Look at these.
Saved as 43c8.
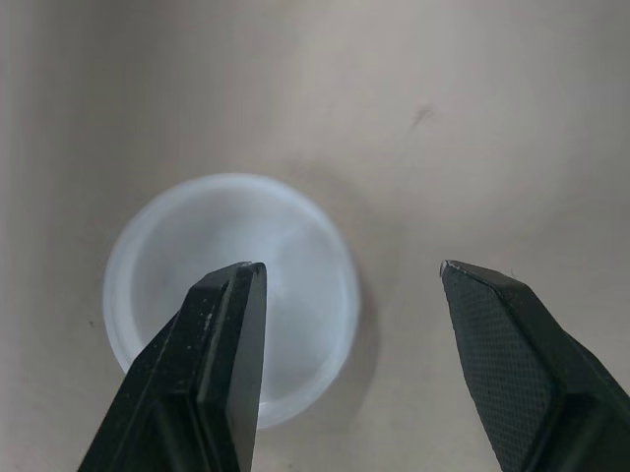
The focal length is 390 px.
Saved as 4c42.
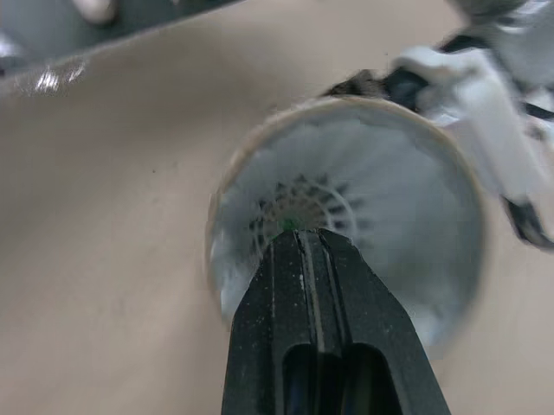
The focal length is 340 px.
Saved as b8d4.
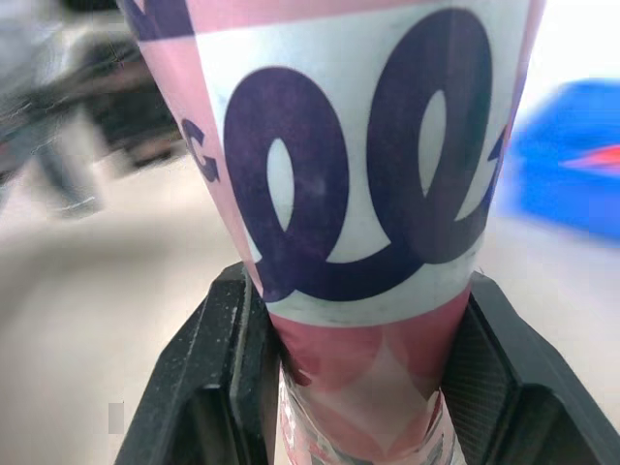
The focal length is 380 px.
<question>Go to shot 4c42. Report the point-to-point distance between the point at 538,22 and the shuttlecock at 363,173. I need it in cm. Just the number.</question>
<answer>11.5</answer>
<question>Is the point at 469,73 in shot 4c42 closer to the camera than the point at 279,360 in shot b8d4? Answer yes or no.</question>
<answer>no</answer>
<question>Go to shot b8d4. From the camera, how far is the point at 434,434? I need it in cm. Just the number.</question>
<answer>8.0</answer>
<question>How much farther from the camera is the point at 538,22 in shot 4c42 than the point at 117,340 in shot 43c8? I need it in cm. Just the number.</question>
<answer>3.4</answer>
